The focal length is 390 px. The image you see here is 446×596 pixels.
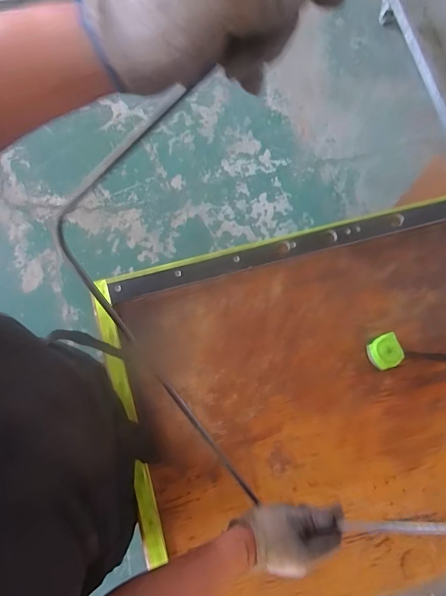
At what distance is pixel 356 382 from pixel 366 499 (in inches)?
7.75

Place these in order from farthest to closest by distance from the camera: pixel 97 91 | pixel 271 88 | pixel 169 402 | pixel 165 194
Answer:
1. pixel 271 88
2. pixel 165 194
3. pixel 169 402
4. pixel 97 91

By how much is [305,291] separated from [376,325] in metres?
0.152

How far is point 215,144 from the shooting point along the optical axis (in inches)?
69.52

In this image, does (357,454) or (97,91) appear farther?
(357,454)

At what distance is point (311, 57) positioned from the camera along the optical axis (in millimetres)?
2004

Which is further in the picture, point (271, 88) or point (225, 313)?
point (271, 88)

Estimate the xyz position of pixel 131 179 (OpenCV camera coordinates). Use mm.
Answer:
(-403, -505, 1684)

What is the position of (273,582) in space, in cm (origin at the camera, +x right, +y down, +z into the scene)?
(7.8, 46.0, 61.4)

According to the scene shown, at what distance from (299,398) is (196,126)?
4.776 feet

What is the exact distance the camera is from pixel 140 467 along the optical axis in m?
0.638

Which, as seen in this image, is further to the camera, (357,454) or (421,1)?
(421,1)

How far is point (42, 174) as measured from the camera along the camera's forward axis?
1.677 meters

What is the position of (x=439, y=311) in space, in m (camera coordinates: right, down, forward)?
(0.422, 0.029, 0.791)

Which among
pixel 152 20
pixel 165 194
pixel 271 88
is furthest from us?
pixel 271 88

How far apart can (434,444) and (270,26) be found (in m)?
0.720

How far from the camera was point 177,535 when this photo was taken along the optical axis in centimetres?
62.5

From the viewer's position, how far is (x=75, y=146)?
1732 mm

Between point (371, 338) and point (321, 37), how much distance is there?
1.864 metres

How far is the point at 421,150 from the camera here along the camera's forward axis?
5.872ft

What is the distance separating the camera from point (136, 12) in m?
0.234

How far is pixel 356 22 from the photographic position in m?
2.000

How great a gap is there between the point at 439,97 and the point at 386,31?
437 millimetres
